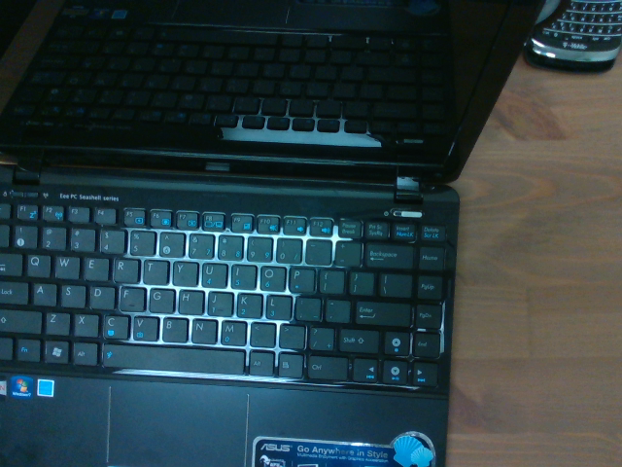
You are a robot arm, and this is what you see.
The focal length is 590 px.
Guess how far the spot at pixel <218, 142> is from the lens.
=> 32.3 centimetres
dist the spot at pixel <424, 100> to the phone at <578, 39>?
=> 11.5 centimetres
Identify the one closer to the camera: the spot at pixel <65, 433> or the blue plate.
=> Not in frame
